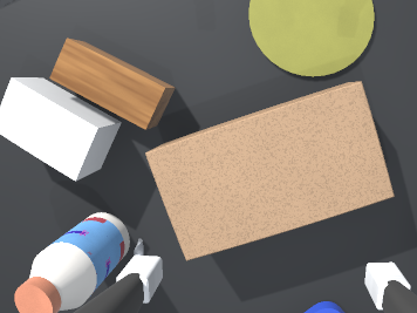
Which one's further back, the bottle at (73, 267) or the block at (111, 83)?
block
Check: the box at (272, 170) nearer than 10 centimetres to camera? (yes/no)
No
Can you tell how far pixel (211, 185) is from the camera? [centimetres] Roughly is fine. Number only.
31
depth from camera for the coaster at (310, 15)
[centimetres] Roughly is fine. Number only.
33
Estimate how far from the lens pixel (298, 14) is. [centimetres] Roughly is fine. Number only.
34
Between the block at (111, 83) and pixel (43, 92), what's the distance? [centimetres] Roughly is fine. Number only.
6
